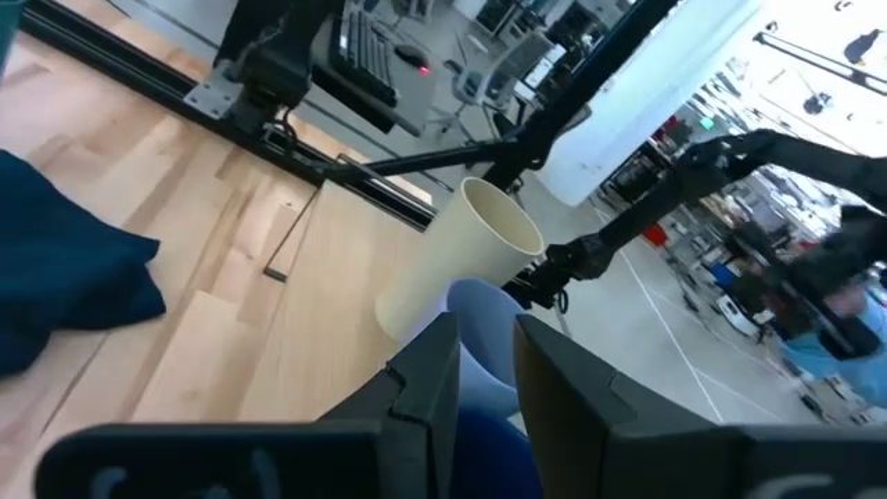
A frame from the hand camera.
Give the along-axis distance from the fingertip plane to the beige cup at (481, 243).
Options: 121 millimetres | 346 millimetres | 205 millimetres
205 millimetres
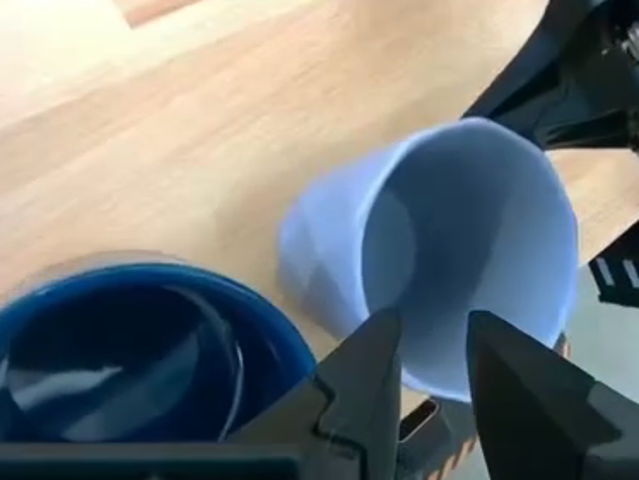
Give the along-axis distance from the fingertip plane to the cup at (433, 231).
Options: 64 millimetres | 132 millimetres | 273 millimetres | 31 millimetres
132 millimetres
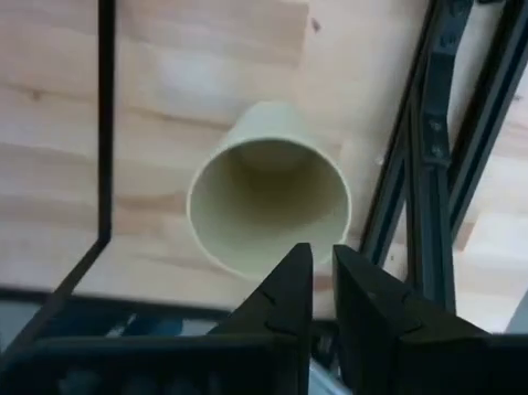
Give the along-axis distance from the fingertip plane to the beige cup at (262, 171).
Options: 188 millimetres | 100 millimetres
188 millimetres
